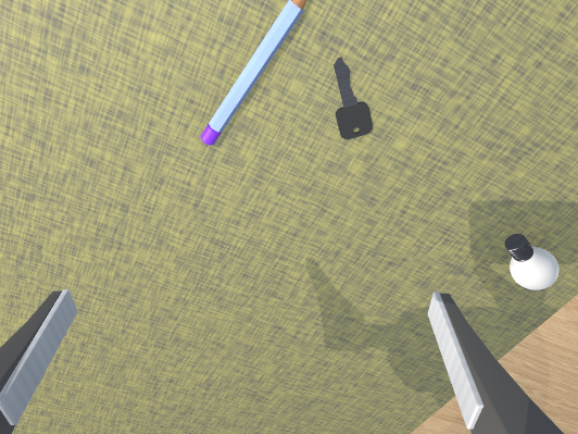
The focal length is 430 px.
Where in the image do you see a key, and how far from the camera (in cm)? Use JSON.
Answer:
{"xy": [351, 107], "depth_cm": 24.1}

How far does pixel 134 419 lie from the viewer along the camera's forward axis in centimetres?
41.5

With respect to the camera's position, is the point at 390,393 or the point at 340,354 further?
the point at 390,393

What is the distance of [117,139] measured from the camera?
251 millimetres

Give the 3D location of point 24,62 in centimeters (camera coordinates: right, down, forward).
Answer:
(-14.1, -8.2, 22.4)

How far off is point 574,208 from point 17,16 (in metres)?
0.35

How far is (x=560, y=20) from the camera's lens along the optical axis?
220 millimetres

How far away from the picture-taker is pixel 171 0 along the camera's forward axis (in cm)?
21.0

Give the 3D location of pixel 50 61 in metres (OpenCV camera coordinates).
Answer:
(-0.127, -0.083, 0.224)

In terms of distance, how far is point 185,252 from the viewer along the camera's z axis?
0.30 metres

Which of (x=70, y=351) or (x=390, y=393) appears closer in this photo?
(x=70, y=351)

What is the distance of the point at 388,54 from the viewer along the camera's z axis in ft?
0.75

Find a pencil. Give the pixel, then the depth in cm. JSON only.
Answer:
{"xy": [258, 64], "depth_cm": 22.0}

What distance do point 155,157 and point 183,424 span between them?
292 millimetres

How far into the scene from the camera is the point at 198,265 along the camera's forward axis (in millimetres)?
308

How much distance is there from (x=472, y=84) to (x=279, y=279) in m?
0.18

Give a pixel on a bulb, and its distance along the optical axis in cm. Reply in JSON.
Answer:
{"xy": [530, 263], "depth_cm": 28.5}

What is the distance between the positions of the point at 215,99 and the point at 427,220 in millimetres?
160

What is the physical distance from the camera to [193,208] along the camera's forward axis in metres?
0.28
